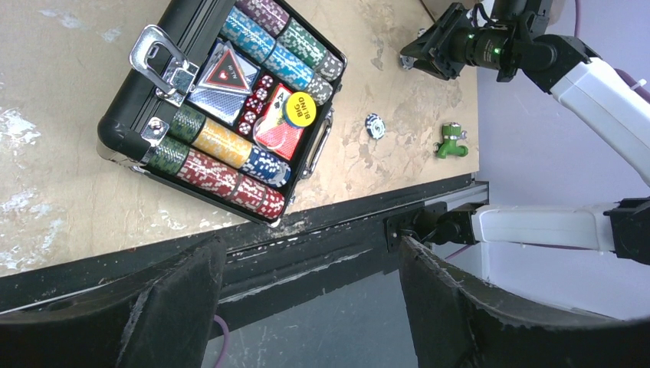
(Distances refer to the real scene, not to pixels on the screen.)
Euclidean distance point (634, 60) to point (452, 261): 21 in
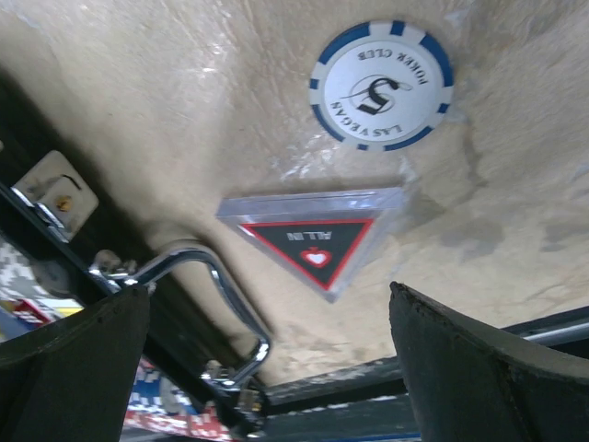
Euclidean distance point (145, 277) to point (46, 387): 4 in
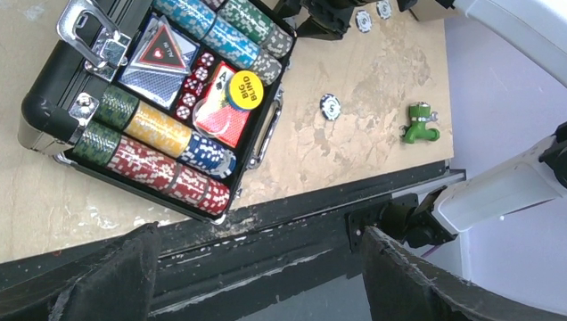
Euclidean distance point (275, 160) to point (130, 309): 18 in
